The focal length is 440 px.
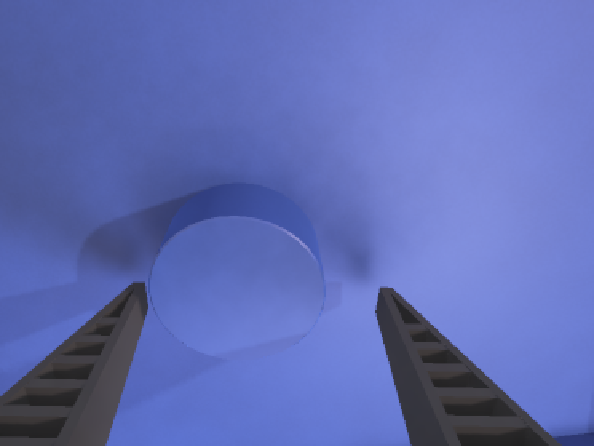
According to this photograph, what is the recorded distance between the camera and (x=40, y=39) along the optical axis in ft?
0.318

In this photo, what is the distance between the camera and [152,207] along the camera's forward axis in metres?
0.119

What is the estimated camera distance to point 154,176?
11.4 cm

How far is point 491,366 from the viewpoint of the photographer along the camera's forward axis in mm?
153

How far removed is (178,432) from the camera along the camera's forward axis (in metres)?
0.163

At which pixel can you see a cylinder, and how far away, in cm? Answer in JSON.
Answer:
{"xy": [238, 274], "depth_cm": 10.6}

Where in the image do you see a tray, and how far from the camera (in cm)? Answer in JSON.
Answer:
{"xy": [288, 43], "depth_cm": 10.1}

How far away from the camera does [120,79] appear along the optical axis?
10.2cm

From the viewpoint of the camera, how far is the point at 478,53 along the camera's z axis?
4.14 inches

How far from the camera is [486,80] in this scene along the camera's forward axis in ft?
0.355
